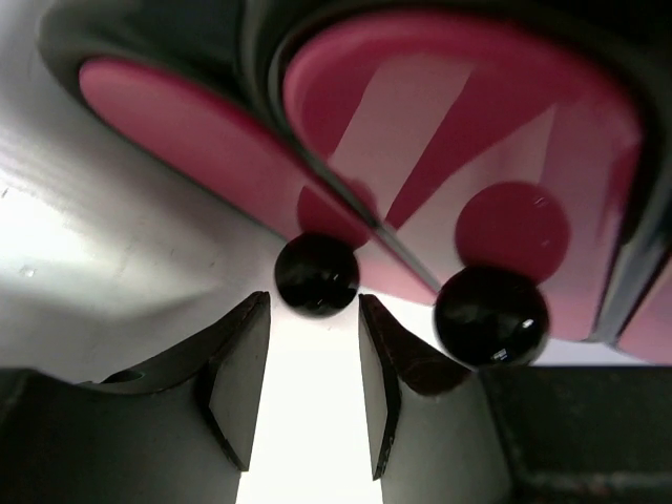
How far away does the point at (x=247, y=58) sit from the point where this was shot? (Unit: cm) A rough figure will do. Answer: 6 cm
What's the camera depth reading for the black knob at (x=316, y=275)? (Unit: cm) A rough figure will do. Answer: 14 cm
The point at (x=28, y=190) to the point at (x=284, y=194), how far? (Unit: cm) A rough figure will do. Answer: 6 cm
